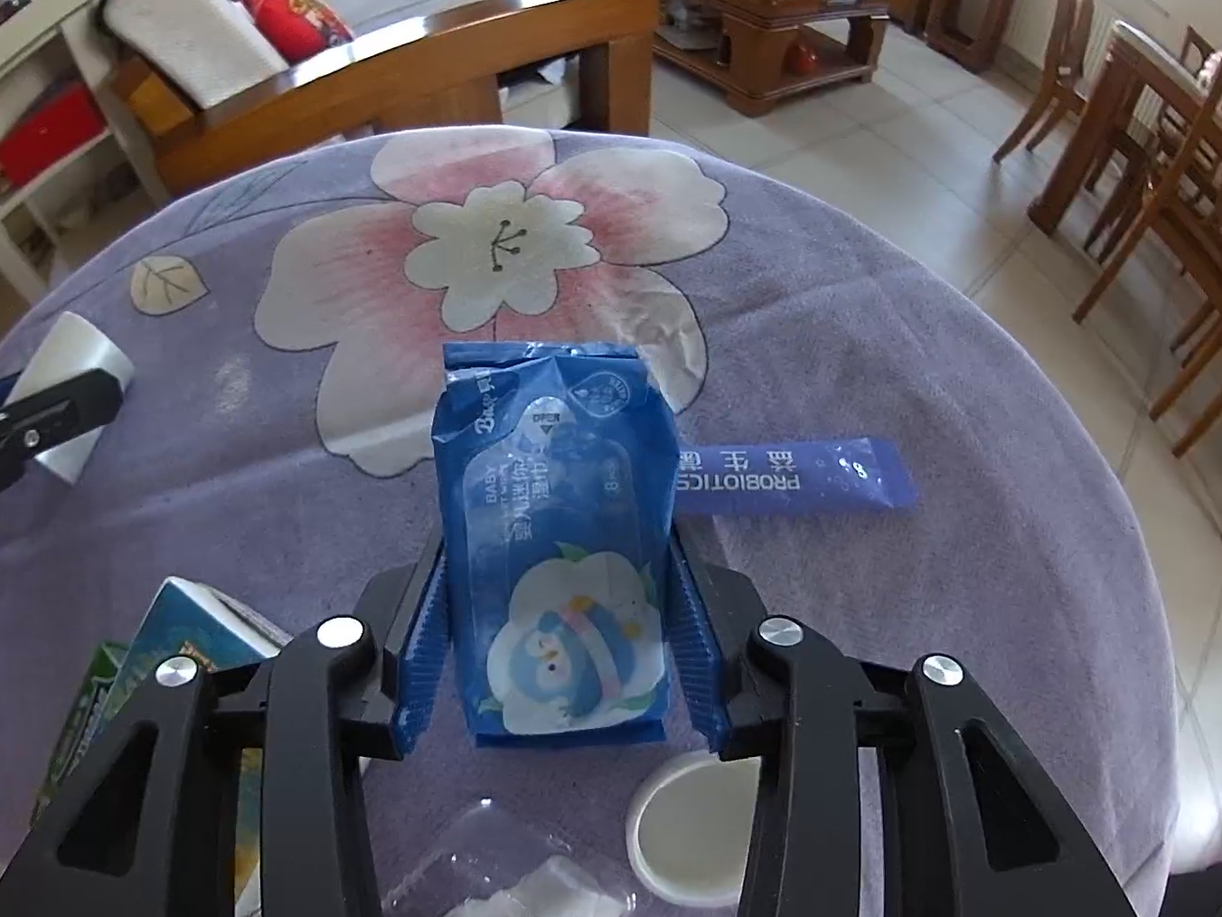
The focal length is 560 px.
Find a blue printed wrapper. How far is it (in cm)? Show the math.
Position in the image: (557, 447)
Opposite edges: (446, 543), (667, 543)
Size in the image = 667 - 446 = 221 px
Real size ~ 4.2 cm
Distance from the camera = focal length * real size / size in the image = 560 * 4.2 / 221 = 10.6 cm
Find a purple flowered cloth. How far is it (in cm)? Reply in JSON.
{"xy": [280, 313], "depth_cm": 17.6}
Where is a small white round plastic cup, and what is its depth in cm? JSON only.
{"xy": [687, 827], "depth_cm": 8.7}
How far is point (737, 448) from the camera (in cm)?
14.0
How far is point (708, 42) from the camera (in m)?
1.546
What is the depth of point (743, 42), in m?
1.335
